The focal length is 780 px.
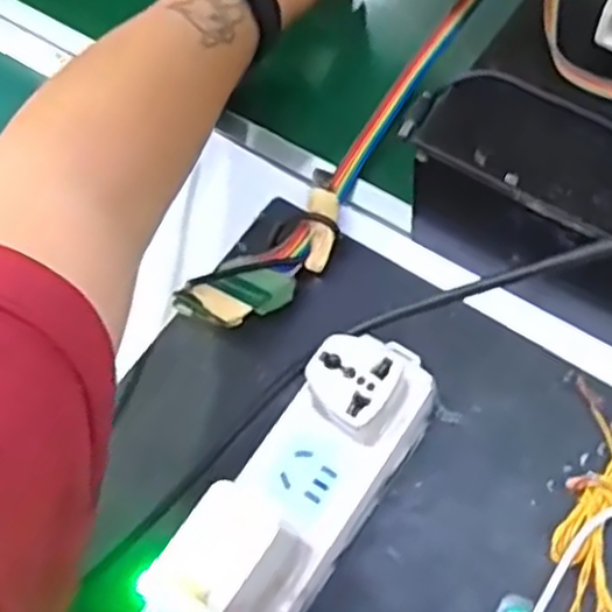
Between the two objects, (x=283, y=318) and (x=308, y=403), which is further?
(x=283, y=318)

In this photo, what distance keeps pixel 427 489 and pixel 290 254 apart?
14.3 cm

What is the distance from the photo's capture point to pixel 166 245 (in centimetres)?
45.4

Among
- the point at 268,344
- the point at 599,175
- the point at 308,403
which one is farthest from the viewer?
the point at 268,344

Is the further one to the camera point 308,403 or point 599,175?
point 308,403

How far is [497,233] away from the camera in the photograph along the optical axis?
37.4 centimetres

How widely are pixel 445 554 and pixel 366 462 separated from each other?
0.060 m

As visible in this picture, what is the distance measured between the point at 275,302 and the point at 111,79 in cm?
13.4

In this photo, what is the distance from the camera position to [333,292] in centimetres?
42.5

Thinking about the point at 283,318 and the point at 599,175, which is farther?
the point at 283,318

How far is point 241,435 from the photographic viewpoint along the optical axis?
370 millimetres

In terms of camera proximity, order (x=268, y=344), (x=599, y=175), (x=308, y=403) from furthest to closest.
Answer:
(x=268, y=344)
(x=308, y=403)
(x=599, y=175)

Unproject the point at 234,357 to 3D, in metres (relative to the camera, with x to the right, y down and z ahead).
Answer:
(-0.035, 0.026, 0.415)

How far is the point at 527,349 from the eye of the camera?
0.397m

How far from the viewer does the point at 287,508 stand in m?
0.349

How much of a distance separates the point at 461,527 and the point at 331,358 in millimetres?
105

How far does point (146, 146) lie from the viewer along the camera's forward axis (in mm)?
339

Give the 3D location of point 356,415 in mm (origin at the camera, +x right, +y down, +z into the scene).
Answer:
(23, 46, 334)

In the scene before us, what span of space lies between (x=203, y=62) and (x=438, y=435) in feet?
0.708

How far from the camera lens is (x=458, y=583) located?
0.358 meters

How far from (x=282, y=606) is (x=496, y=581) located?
0.319 feet

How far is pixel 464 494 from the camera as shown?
14.73 inches

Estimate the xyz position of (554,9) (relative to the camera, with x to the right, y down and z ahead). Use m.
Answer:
(0.125, -0.149, 0.367)
